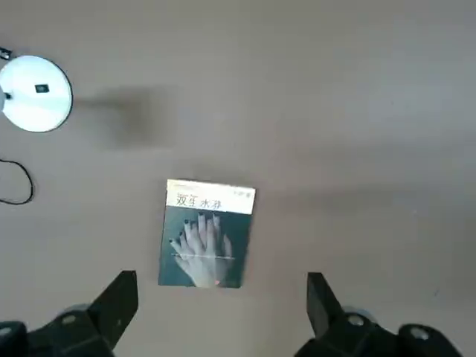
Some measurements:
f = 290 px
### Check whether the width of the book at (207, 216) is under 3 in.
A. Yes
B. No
B

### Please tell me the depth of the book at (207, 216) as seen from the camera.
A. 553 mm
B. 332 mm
A

